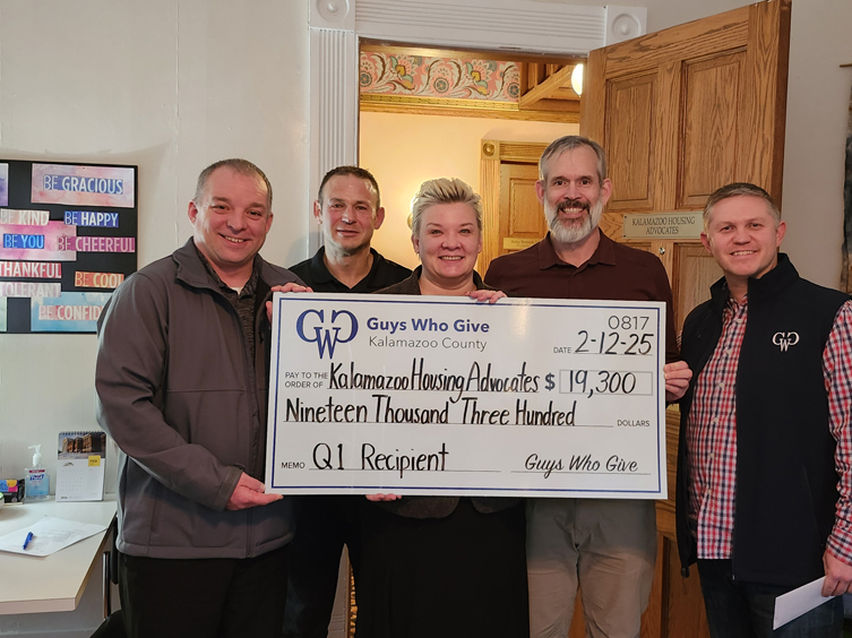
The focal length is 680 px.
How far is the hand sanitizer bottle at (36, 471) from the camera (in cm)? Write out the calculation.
Edges: (37, 444), (37, 499)
Actual size ≈ 19.9 cm
Size in the image = 499 − 444 = 55 px
Distance from the camera = focal length × actual size ÷ size in the image = 680 × 19.9 ÷ 55 = 246.0 cm
